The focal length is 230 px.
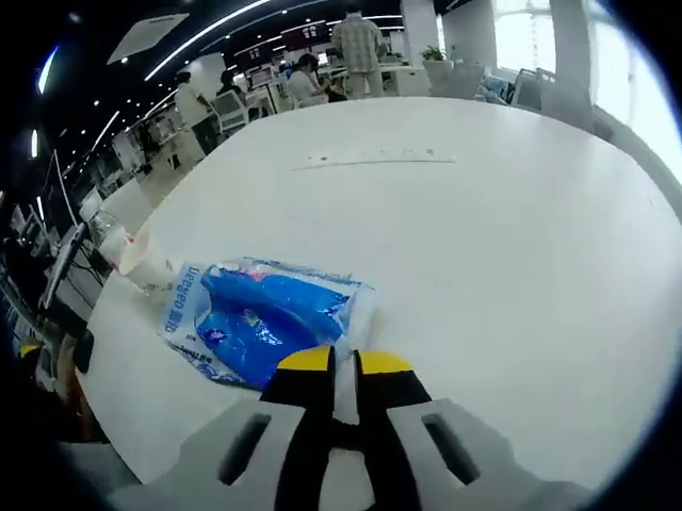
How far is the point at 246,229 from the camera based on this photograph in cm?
23.2

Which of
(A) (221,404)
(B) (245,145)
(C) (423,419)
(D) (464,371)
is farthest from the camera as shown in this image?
(B) (245,145)

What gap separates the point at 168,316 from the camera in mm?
150

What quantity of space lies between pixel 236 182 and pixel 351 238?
19.6 centimetres

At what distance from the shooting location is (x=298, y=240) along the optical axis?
23.0 cm

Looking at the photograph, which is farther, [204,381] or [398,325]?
[398,325]

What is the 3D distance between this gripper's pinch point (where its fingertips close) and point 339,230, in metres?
0.144

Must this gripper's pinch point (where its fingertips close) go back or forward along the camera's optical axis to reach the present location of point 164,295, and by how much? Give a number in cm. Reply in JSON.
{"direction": "forward", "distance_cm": 3.4}

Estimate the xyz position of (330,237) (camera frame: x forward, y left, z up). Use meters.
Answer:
(0.238, 0.015, 0.015)

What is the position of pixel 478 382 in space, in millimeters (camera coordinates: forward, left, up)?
(144, -115, -112)

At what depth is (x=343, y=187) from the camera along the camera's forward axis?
1.007ft

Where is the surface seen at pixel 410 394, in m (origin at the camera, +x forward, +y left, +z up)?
(0.066, -0.023, -0.051)

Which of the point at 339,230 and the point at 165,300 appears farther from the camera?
the point at 339,230

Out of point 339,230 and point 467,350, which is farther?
point 339,230

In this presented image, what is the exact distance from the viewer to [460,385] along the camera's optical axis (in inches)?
5.64

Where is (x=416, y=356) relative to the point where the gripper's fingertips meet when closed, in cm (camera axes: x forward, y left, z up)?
(3.3, -4.6, -2.8)

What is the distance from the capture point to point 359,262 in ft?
0.719

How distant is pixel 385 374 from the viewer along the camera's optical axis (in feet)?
0.268

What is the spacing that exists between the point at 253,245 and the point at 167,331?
123mm

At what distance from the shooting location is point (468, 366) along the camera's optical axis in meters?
0.155

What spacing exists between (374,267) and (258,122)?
1.735 ft

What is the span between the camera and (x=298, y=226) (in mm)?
244

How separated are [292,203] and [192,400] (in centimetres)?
23.8

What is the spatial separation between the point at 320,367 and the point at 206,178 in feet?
1.118

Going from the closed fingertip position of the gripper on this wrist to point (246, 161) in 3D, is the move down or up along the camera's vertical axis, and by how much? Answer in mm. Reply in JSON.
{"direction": "up", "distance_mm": 212}

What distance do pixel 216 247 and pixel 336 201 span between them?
0.507ft

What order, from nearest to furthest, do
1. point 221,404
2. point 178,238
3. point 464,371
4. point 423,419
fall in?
point 423,419 → point 221,404 → point 464,371 → point 178,238
